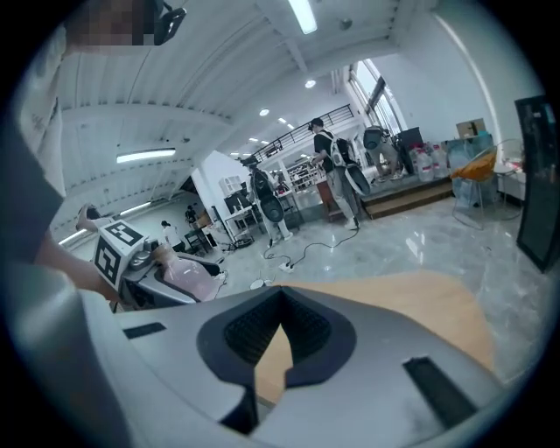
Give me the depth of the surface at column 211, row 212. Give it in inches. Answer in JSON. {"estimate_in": 157.1}
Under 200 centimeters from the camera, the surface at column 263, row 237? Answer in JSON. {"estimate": false}
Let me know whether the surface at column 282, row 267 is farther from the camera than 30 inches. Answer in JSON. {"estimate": true}
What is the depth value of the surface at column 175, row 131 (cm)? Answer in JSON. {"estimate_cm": 188.5}
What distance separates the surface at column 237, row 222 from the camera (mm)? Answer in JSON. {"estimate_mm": 3733}
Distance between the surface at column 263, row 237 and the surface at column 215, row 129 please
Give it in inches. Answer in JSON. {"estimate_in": 111.9}
